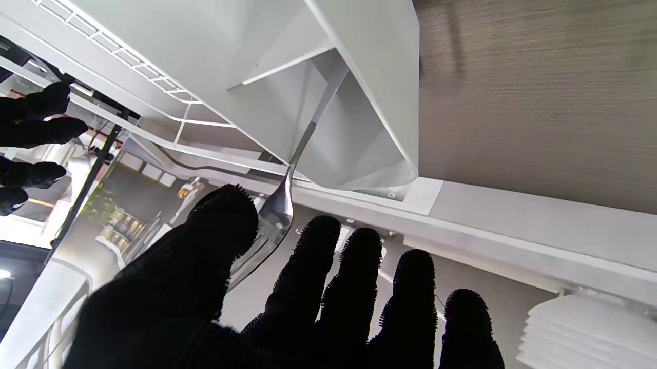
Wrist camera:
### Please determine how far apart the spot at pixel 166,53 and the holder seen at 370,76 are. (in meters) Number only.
0.064

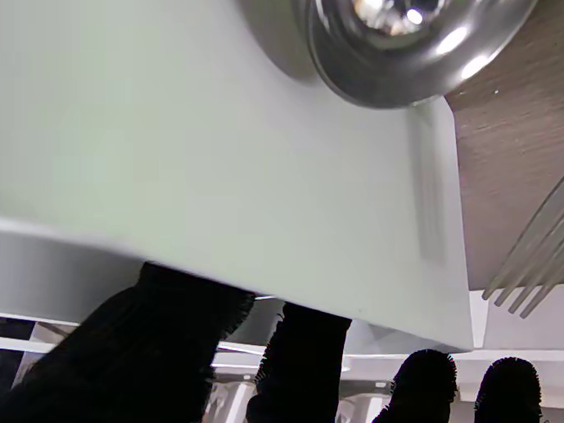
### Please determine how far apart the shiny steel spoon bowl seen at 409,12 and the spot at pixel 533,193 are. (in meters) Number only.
0.195

